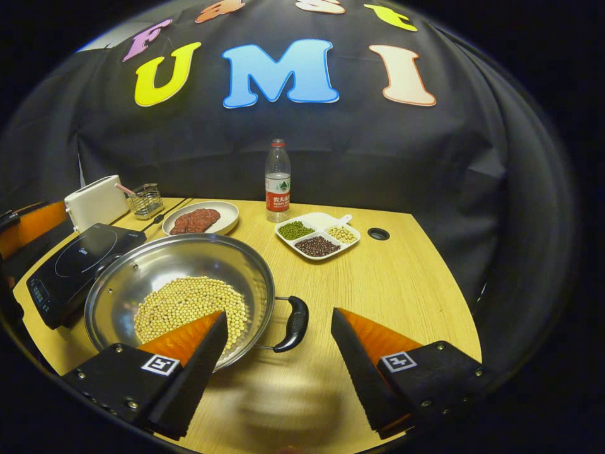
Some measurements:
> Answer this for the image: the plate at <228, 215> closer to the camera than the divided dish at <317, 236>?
No.
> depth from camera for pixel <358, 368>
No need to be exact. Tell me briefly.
It's roughly 8 cm from the lens.
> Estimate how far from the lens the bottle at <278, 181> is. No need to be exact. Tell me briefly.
Maybe 45 cm.
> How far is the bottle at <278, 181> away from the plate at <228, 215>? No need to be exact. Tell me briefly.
Around 18 cm, point to point.
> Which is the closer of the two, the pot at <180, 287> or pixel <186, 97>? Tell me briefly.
It's the pot at <180, 287>.
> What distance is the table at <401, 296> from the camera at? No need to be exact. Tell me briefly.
Estimated at 28 cm.
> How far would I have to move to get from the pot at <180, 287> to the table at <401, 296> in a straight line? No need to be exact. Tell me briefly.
Straight line: 35 cm.
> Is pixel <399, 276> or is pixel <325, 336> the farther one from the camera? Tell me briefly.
pixel <399, 276>
